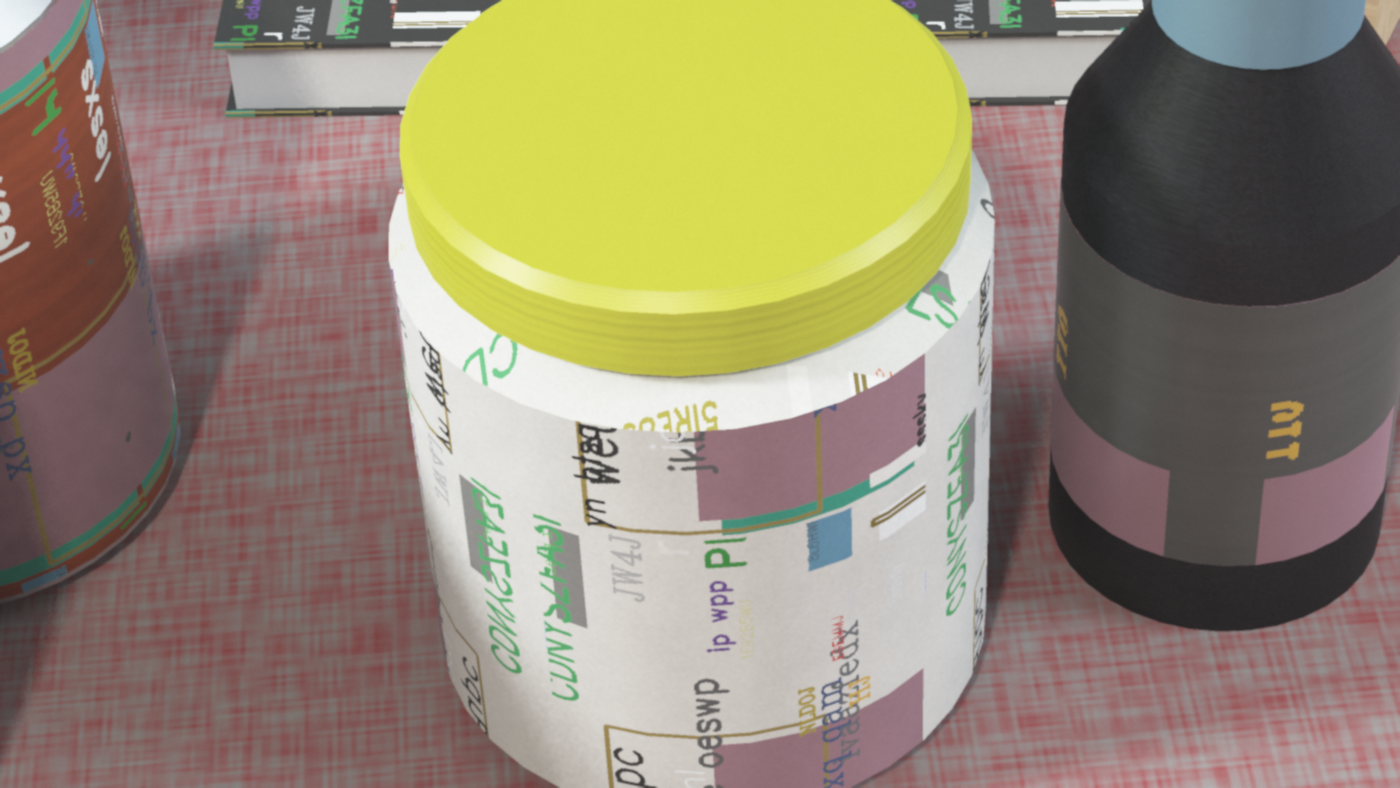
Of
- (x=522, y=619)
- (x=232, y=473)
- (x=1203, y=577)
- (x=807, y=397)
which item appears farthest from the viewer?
(x=232, y=473)

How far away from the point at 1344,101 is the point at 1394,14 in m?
0.168

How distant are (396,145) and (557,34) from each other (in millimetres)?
156

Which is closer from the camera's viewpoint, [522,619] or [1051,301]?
[522,619]

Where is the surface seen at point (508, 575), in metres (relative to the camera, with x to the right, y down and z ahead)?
(-0.027, 0.026, 0.486)

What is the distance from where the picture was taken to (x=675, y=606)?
476 millimetres

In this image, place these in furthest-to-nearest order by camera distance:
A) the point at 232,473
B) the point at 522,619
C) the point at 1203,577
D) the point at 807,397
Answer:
the point at 232,473 → the point at 1203,577 → the point at 522,619 → the point at 807,397

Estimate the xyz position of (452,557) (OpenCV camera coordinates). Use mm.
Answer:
(-36, 24, 499)

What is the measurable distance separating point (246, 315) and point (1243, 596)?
0.604 feet

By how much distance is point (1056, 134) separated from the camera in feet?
2.064

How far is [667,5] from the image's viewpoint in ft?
1.599

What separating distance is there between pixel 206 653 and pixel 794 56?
0.143m

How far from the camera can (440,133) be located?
1.536 feet

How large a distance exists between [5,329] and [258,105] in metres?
0.138

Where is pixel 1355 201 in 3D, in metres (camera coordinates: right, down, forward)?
(0.093, -0.027, 0.484)

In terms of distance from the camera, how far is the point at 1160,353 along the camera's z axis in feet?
1.647

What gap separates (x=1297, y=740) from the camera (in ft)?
1.709

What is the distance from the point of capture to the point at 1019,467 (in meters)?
0.566

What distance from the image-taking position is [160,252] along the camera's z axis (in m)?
0.615

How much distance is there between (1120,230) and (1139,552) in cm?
6.3

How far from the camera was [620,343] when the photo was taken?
44.7 cm

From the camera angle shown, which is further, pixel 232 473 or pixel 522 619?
pixel 232 473

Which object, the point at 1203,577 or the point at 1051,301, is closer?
the point at 1203,577
